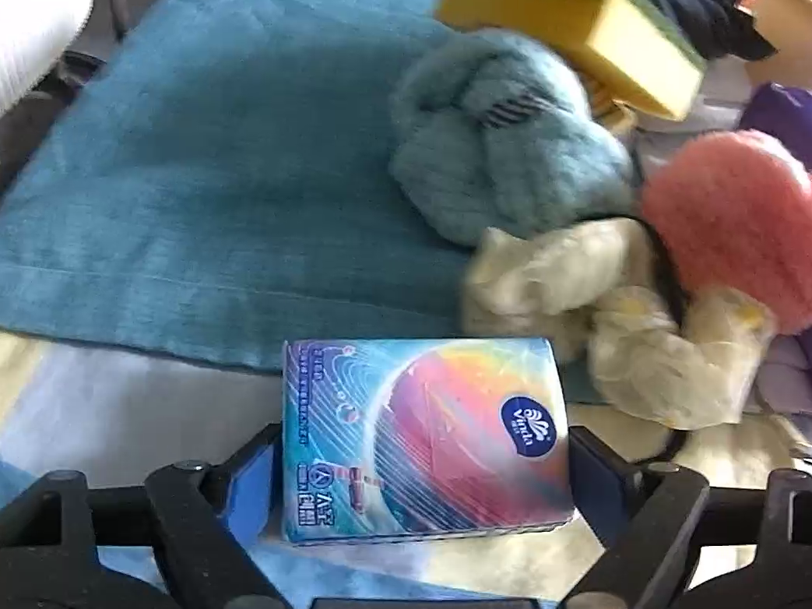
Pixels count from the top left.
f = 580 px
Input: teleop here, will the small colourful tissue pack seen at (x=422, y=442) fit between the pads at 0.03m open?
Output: no
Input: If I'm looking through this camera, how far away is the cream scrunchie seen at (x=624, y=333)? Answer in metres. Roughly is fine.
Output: The cream scrunchie seen at (x=624, y=333) sits about 0.16m away.
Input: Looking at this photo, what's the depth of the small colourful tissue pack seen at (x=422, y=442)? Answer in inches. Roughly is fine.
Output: It's about 5in away.
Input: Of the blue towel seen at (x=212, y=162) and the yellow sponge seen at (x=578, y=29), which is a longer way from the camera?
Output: the blue towel
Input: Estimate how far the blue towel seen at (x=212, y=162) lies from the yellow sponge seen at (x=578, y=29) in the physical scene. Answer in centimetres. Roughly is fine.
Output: Somewhere around 15cm.
